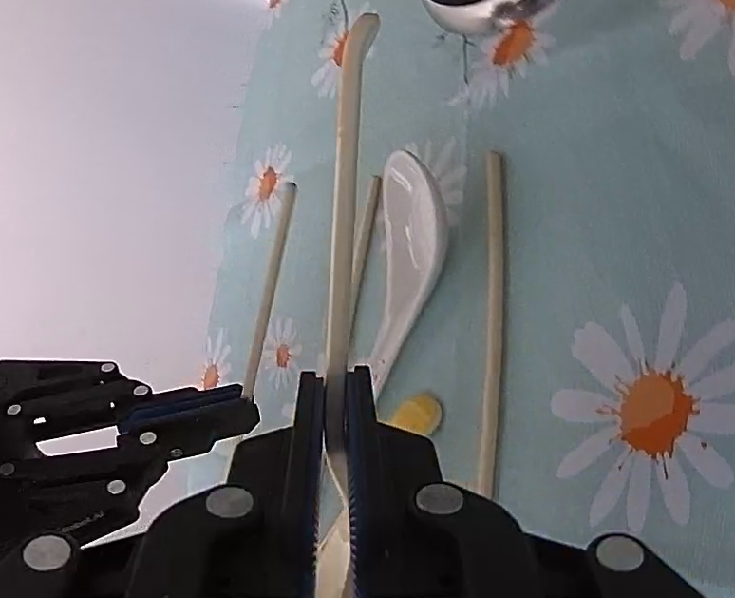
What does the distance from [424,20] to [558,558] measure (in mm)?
256

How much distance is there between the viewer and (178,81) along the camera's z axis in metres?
1.49

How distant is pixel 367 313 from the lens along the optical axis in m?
0.26

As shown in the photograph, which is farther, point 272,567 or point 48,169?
point 48,169

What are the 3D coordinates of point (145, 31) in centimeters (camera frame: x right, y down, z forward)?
(-61.5, -73.8, 141.9)

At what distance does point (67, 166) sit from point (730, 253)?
1.48m

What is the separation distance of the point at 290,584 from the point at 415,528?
0.79 inches

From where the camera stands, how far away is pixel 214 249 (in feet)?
5.12

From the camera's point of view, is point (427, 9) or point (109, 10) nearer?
point (427, 9)

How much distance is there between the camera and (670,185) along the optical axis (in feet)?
0.51

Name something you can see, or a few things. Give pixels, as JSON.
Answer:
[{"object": "cream spoon", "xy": [345, 183]}]

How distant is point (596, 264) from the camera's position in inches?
6.79

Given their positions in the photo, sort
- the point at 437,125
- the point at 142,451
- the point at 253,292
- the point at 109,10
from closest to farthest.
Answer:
the point at 142,451 < the point at 437,125 < the point at 253,292 < the point at 109,10

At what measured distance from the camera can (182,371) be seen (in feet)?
4.92

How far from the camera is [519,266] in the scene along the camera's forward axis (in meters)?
0.20

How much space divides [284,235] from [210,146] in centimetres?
134.1

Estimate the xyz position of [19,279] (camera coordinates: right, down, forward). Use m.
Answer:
(-0.839, -0.033, 1.232)

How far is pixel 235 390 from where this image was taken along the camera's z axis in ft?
0.83
